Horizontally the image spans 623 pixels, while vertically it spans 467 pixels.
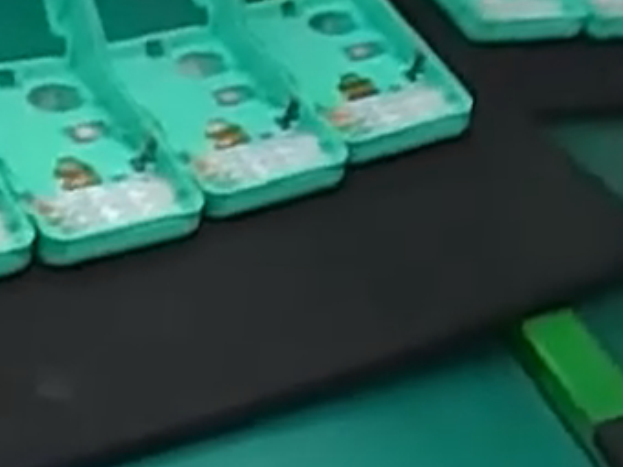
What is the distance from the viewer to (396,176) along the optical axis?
68.5cm

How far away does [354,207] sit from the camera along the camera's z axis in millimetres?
646

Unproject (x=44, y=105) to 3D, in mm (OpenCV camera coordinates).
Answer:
(-130, -63, 715)

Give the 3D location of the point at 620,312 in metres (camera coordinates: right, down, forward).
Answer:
(0.181, 0.046, 0.843)

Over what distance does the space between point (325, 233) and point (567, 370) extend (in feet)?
0.392

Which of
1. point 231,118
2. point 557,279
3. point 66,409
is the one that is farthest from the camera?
point 231,118

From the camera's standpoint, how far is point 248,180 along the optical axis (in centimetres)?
66.3

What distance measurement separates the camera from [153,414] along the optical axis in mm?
551

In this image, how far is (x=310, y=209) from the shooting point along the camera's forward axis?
0.650m

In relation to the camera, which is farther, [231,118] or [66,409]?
[231,118]

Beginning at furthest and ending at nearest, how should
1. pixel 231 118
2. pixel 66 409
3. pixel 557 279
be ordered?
pixel 231 118 → pixel 557 279 → pixel 66 409

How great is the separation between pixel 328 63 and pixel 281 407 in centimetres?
25.3

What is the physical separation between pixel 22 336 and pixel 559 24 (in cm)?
39.1

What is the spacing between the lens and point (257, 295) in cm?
60.2

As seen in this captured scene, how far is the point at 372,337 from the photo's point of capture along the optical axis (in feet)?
1.932

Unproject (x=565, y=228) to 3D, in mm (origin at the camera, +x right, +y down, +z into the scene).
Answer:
(108, -2, 613)

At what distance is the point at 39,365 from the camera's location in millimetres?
560

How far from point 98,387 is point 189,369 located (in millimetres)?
36

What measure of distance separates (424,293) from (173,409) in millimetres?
117

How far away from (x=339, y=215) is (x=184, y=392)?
4.89 inches

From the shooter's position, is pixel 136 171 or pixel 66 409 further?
pixel 136 171

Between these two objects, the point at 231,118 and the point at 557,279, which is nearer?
the point at 557,279

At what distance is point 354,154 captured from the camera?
0.690 metres
